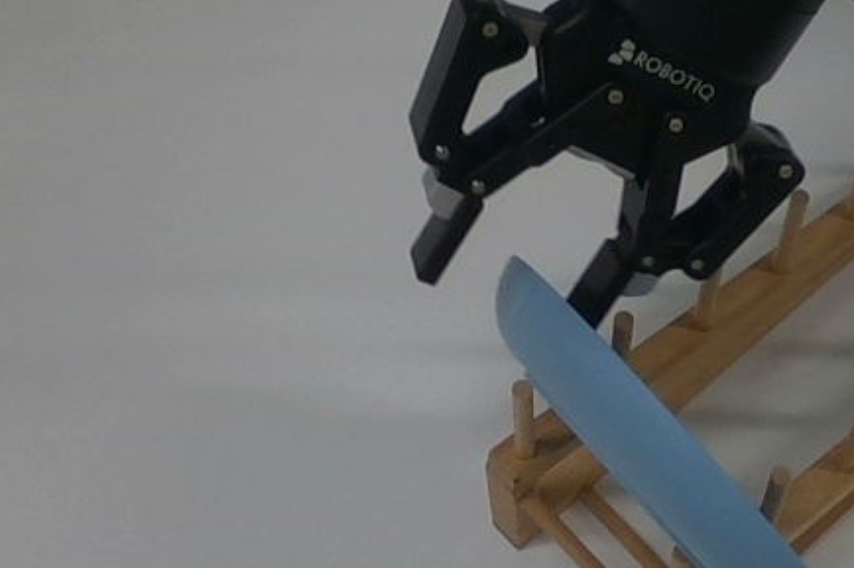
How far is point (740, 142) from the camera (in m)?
0.623
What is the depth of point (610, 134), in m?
0.601
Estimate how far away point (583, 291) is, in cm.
65.0
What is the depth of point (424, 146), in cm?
58.7
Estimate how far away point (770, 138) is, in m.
0.625
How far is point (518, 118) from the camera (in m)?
0.601
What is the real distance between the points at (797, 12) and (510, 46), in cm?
9.5
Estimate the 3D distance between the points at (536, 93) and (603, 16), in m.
0.046
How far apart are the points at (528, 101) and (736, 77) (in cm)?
8.1
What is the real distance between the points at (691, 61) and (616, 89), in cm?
3.1
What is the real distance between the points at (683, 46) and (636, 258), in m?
0.097
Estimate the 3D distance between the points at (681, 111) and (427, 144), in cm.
8.7
